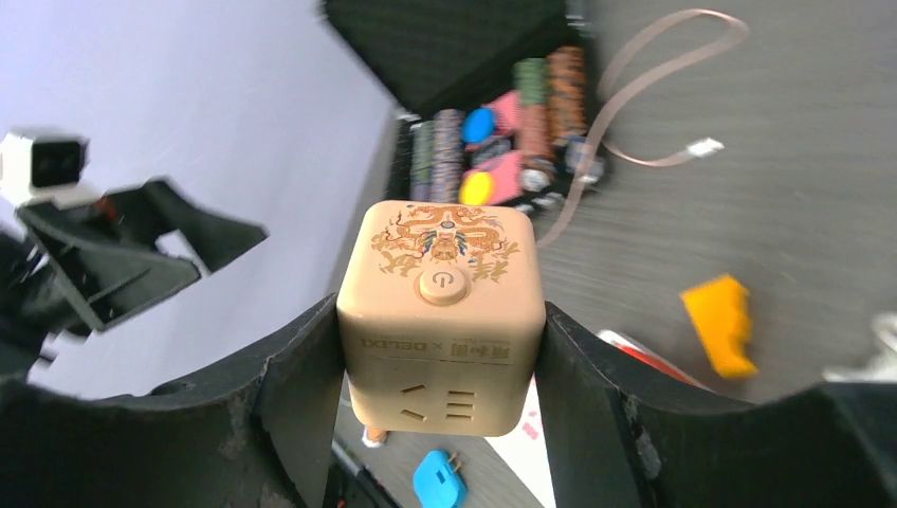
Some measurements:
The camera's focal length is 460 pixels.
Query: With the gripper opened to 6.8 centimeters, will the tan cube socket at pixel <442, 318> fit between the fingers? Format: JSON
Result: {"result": true}
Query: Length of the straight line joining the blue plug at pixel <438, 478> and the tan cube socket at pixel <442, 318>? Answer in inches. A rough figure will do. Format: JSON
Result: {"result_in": 18}
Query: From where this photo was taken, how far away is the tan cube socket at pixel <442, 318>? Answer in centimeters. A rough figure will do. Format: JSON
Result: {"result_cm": 12}
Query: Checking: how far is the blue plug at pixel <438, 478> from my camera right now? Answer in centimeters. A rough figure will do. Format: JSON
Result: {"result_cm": 51}
